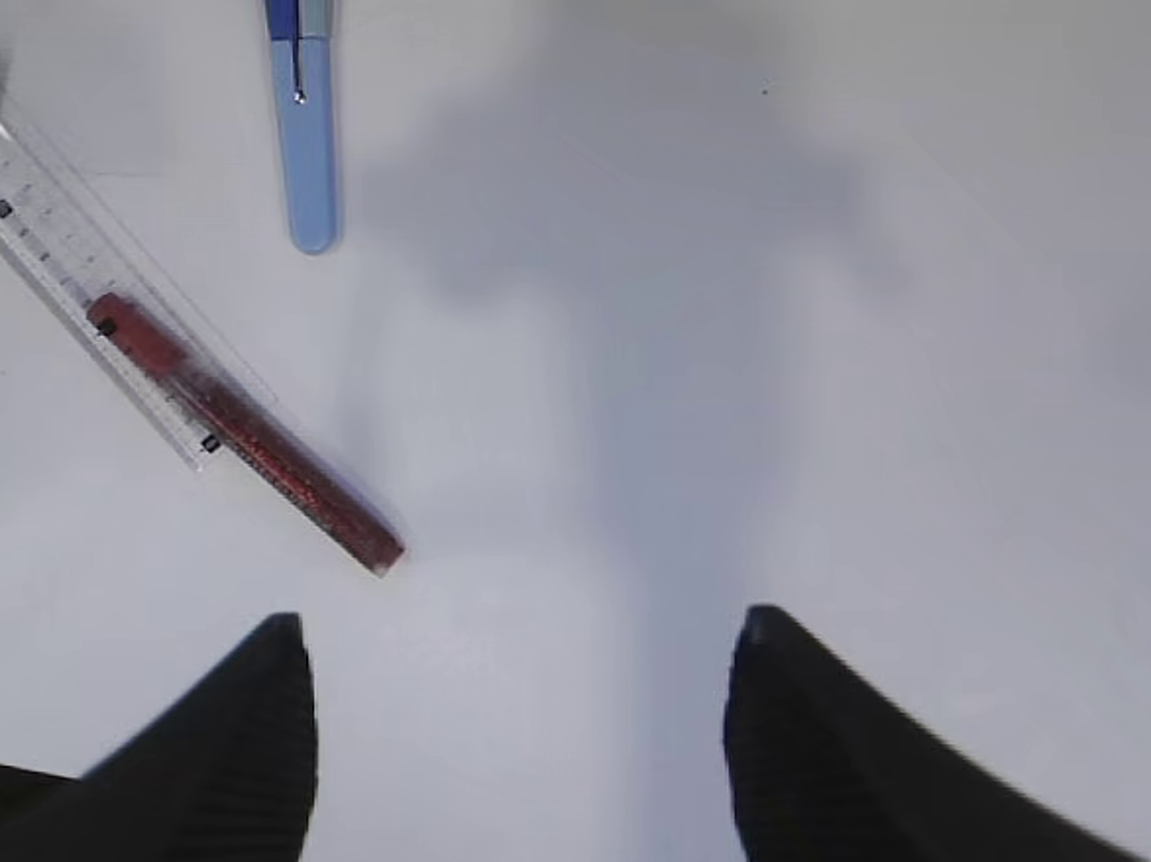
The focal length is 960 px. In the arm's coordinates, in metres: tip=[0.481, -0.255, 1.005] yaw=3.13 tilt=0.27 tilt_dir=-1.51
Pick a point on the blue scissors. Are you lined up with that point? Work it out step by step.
Blue scissors: pixel (303, 118)
Spot straight below the gripper: (517, 408)
Error right in the image ≈ -0.070 m
Error up in the image ≈ 0.095 m
Image right, in the arm's axes = (cos(yaw), sin(yaw)) = (cos(3.13), sin(3.13)) = (-1.000, 0.012)
Image up, in the arm's axes = (-sin(yaw), cos(yaw)) = (-0.012, -1.000)
Move = error right × image right + error up × image up = -0.070 × (-1.000, 0.012) + 0.095 × (-0.012, -1.000) = (0.069, -0.096) m
Target = tip + move = (0.481, -0.255) + (0.069, -0.096) = (0.550, -0.351) m
Length of the move = √(0.069² + (-0.096)²) = 0.118 m
Lined up (within 0.02 m)? 0.118 ≥ 0.02, so no
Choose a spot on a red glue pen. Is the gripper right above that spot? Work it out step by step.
Red glue pen: pixel (250, 434)
Spot straight below the gripper: (517, 408)
Error right in the image ≈ -0.089 m
Error up in the image ≈ -0.007 m
Image right, in the arm's axes = (cos(yaw), sin(yaw)) = (cos(3.13), sin(3.13)) = (-1.000, 0.012)
Image up, in the arm's axes = (-sin(yaw), cos(yaw)) = (-0.012, -1.000)
Move = error right × image right + error up × image up = -0.089 × (-1.000, 0.012) + (-0.007) × (-0.012, -1.000) = (0.089, 0.006) m
Target = tip + move = (0.481, -0.255) + (0.089, 0.006) = (0.570, -0.249) m
Length of the move = √(0.089² + 0.006²) = 0.089 m
Lined up (within 0.02 m)? 0.089 ≥ 0.02, so no
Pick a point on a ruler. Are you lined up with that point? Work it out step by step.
Ruler: pixel (54, 236)
Spot straight below the gripper: (517, 408)
Error right in the image ≈ -0.154 m
Error up in the image ≈ 0.057 m
Image right, in the arm's axes = (cos(yaw), sin(yaw)) = (cos(3.13), sin(3.13)) = (-1.000, 0.012)
Image up, in the arm's axes = (-sin(yaw), cos(yaw)) = (-0.012, -1.000)
Move = error right × image right + error up × image up = -0.154 × (-1.000, 0.012) + 0.057 × (-0.012, -1.000) = (0.153, -0.059) m
Target = tip + move = (0.481, -0.255) + (0.153, -0.059) = (0.634, -0.314) m
Length of the move = √(0.153² + (-0.059)²) = 0.164 m
Lined up (within 0.02 m)? 0.164 ≥ 0.02, so no
